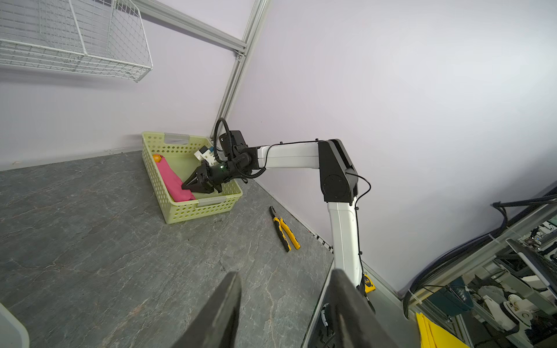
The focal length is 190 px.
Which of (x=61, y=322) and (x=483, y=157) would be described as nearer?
(x=61, y=322)

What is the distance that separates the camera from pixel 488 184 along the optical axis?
55.5 centimetres

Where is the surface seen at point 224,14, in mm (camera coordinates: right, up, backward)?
(-190, 482, -641)

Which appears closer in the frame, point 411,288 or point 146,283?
point 146,283

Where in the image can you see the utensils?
[157, 157]

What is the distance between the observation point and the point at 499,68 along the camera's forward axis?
1.621ft

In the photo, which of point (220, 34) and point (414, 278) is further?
point (414, 278)

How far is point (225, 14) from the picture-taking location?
643mm

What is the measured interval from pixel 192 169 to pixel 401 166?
0.71 meters

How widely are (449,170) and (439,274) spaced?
0.33 m

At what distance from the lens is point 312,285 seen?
23.11 inches

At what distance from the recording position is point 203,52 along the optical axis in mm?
665

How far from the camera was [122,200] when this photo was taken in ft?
1.61

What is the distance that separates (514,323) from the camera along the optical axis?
876 mm

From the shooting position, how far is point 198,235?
52.5 centimetres

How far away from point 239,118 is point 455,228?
2.882ft

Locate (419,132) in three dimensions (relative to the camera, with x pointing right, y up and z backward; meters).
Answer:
(0.421, 0.112, -0.601)

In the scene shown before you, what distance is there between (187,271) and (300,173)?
49.3cm
